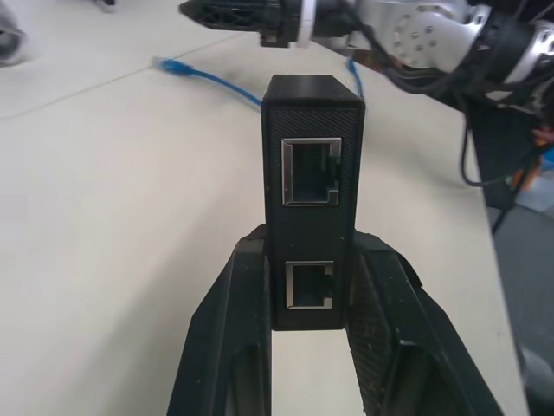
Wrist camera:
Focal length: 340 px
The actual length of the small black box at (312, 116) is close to 66mm.
